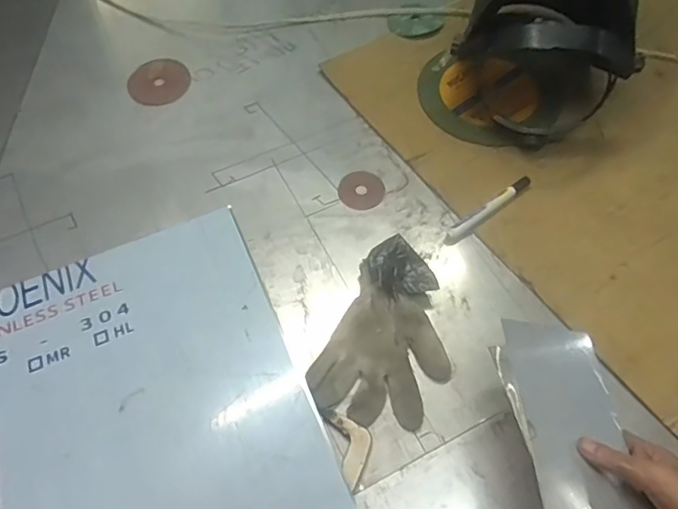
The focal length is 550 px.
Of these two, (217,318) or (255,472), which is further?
(217,318)

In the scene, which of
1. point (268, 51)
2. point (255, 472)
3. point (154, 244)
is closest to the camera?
point (255, 472)

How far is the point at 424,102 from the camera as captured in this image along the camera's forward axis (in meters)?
0.833

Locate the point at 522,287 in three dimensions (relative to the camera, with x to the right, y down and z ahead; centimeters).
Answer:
(22.5, 4.0, 68.3)

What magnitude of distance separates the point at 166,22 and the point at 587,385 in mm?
848

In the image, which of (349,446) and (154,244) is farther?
(154,244)

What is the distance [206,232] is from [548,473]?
1.523ft

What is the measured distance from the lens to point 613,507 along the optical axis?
0.474 meters

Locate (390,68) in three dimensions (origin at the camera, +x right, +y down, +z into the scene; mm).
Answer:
(80, -292, 862)

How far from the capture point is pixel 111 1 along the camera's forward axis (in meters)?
0.950

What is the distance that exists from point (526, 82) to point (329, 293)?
47.0 cm

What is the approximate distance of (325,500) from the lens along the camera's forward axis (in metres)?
0.519

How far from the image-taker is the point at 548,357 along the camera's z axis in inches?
21.79

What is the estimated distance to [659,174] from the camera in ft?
2.532

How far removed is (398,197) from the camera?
751 mm

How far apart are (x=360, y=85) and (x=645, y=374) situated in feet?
1.798

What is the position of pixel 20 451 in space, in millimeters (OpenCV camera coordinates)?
(-325, 200, 550)

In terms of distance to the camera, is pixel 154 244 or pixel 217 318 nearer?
pixel 217 318

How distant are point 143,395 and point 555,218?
1.824 ft

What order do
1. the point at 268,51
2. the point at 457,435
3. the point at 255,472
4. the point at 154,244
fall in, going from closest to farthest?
1. the point at 255,472
2. the point at 457,435
3. the point at 154,244
4. the point at 268,51

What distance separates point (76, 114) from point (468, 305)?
2.081ft

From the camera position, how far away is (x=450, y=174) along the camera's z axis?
2.497 ft

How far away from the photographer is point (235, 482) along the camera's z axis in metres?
0.525
